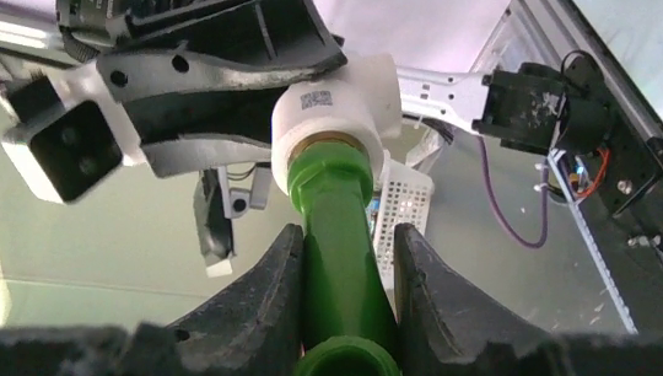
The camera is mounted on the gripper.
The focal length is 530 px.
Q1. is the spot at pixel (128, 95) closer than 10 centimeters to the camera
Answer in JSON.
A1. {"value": false}

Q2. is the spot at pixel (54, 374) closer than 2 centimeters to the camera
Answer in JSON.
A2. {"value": false}

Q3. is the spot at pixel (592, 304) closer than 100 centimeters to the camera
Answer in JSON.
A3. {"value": true}

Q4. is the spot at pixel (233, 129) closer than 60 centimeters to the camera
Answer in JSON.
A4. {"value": true}

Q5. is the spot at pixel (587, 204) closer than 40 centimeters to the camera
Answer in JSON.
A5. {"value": false}

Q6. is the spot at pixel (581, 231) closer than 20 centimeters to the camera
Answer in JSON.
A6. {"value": false}

